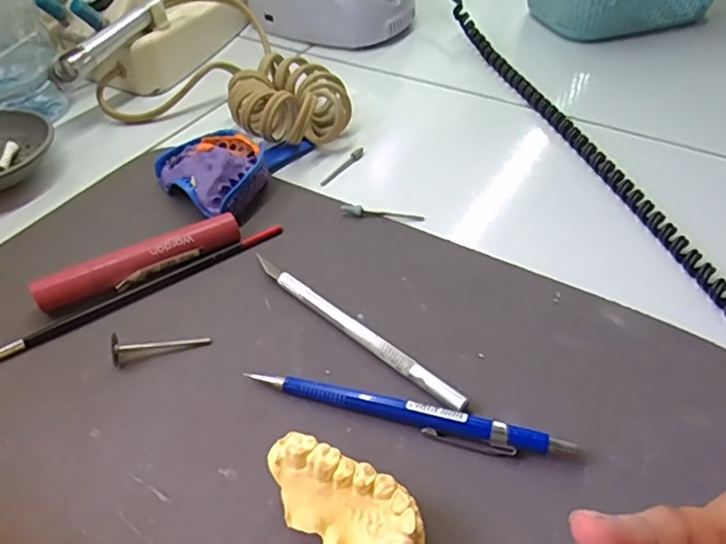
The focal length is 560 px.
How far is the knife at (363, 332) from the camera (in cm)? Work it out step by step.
Opposite edges: (260, 264), (466, 408)
Physical span across the line of sight ≈ 12.1 cm
Span in pixels = √((466 − 260)² + (408 − 264)²) = 251 px
Depth = focal length × physical span ÷ span in pixels = 560 × 12.1 ÷ 251 = 27.0 cm
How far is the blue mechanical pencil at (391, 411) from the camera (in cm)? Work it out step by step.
Opposite edges: (243, 375), (575, 453)
Physical span across the line of sight ≈ 14.2 cm
Span in pixels = √((575 − 243)² + (453 − 375)²) = 341 px
Depth = focal length × physical span ÷ span in pixels = 560 × 14.2 ÷ 341 = 23.3 cm
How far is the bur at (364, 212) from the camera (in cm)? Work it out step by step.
Opposite edges: (340, 206), (423, 221)
Physical span across the line of sight ≈ 5.0 cm
Span in pixels = √((423 − 340)² + (221 − 206)²) = 84 px
Depth = focal length × physical span ÷ span in pixels = 560 × 5.0 ÷ 84 = 33.3 cm
